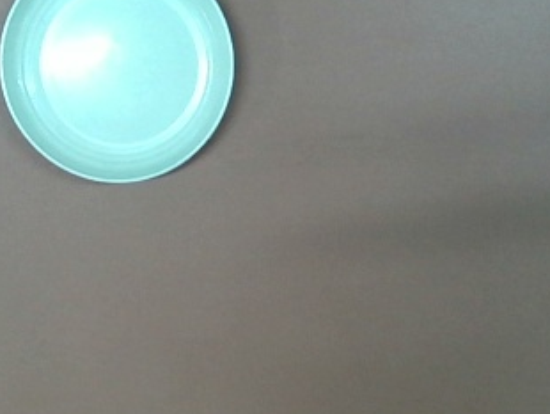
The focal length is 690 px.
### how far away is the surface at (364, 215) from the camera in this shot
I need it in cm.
The camera is 64.2cm from the surface at (364, 215).

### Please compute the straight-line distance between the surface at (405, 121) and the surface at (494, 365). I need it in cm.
Best guess: 25.0cm.

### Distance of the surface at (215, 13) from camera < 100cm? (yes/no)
Yes.

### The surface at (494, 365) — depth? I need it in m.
Approximately 0.685m.

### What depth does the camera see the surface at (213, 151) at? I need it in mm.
Its depth is about 615mm.

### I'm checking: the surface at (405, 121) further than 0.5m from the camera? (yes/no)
Yes.

